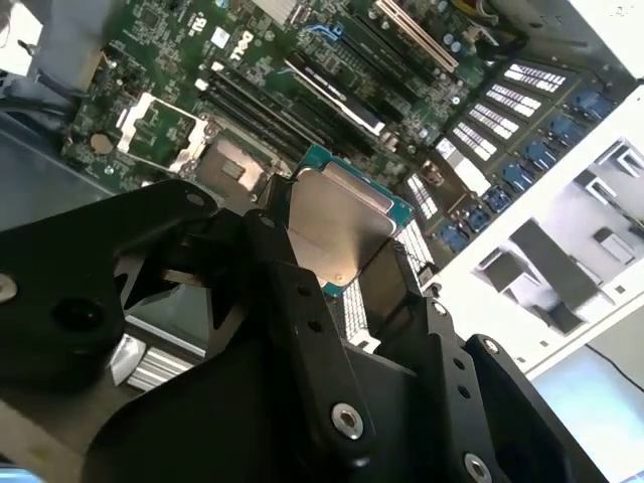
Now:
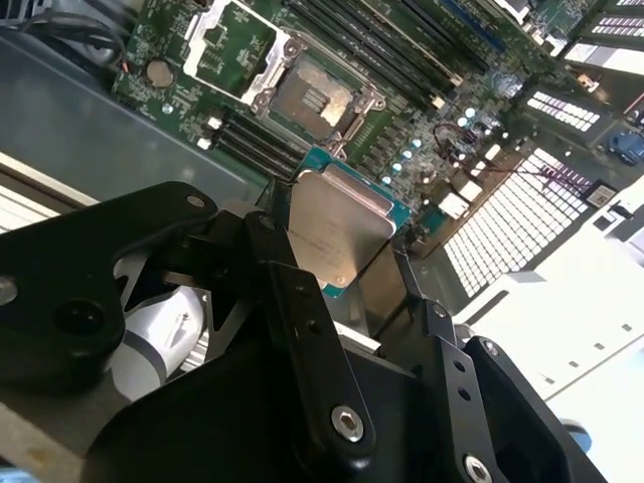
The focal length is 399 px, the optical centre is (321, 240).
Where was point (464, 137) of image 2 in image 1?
hidden
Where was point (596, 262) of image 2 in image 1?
[487, 304]
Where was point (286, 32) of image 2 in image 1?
[204, 119]
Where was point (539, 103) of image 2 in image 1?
[413, 183]
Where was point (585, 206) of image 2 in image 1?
hidden
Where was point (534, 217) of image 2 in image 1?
hidden
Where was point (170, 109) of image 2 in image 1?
[111, 170]
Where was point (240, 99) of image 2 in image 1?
[168, 168]
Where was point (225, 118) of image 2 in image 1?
[158, 180]
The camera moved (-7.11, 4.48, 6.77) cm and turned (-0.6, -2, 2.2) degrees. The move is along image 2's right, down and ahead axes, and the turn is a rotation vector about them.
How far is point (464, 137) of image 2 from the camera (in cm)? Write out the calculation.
Match in image 1: hidden, so can't triangulate
Depth ≈ 34.4 cm
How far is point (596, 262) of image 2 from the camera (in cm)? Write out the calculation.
Match in image 1: (487, 304)
Lens distortion: small
Without the rotation = (487, 304) rotated by (0.6, 2, -2.2) degrees = (506, 294)
Disparity in x = 506 − 596 = -90 px
Pixels from centre = 506 − 321 = 185 px
Depth = (focal length × move right − pixels from centre × move ahead) / disparity = (399 × (-7.11) − 185 × 6.77) / (-90) = (-2836.89 − 1252.45) / (-90) = -4089.34 / (-90) = 45.4 cm
